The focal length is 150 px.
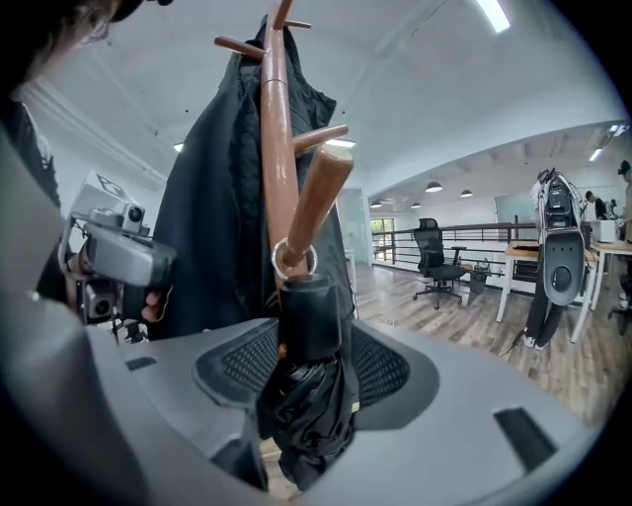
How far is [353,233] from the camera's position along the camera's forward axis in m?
4.273

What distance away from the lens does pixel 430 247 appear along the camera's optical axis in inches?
72.46

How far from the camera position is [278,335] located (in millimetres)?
101

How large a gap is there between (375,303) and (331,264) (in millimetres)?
2321

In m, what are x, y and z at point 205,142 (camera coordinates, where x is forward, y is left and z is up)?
(0.140, 0.140, 0.136)

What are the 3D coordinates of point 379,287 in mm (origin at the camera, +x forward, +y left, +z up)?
(2794, -1267, -740)

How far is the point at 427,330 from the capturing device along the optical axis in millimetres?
1218

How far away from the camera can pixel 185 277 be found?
0.439 feet

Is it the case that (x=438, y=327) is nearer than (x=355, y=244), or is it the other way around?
(x=438, y=327)

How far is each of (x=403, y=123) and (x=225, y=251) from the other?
3784mm

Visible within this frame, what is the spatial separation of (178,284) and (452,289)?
2806mm

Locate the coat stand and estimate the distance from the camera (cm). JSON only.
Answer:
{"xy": [276, 148], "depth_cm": 12.1}

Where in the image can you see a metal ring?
[293,259]

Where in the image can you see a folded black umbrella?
(306, 395)

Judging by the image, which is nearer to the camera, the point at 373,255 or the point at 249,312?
the point at 249,312

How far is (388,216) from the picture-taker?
4330 mm

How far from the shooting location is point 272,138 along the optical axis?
120 millimetres

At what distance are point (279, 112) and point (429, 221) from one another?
2508 millimetres

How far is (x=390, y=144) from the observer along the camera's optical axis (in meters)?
2.777

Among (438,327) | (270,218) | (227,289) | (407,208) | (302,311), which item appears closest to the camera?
(302,311)
